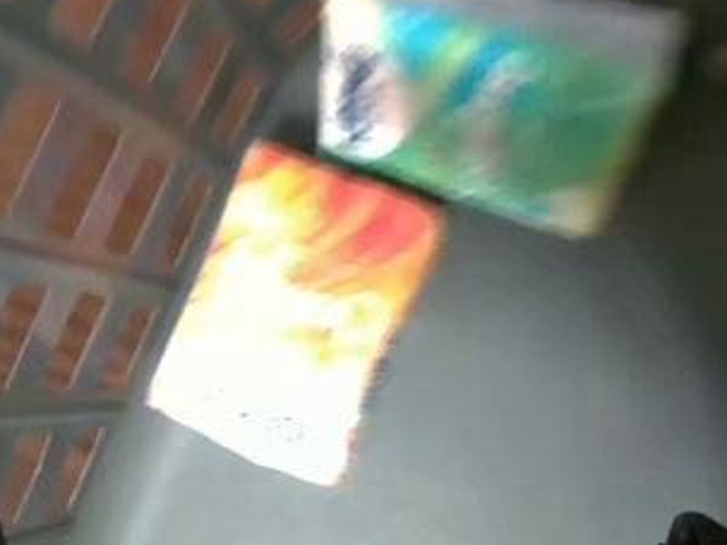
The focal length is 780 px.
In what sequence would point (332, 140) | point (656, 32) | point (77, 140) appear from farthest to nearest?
point (332, 140) → point (656, 32) → point (77, 140)

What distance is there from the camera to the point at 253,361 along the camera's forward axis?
190mm

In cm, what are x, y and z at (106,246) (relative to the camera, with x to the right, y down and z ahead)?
(-5.8, -0.6, 17.3)

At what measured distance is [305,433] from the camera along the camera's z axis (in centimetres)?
19.0

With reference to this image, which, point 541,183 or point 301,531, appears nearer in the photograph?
point 541,183

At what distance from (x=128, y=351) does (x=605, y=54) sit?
13.4cm

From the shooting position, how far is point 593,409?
0.205 meters

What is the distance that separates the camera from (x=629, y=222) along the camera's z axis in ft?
0.676

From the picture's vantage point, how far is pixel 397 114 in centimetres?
18.4

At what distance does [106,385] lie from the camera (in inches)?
7.76

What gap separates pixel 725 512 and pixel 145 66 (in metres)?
0.176

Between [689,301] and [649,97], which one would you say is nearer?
[649,97]

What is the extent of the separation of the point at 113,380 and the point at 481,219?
0.347 ft

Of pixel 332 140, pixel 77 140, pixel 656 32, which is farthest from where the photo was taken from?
pixel 332 140

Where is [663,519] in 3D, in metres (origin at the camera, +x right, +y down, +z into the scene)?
(0.076, 0.063, 0.202)

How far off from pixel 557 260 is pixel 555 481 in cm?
5.8

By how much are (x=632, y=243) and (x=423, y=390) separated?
0.066 m

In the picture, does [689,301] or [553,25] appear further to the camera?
[689,301]

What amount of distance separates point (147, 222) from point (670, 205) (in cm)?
13.2

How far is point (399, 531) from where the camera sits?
0.209m

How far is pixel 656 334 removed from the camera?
0.204 m

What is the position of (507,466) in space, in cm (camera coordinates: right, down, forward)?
(3.8, 5.1, 20.7)

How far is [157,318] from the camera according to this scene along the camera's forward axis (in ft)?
0.676
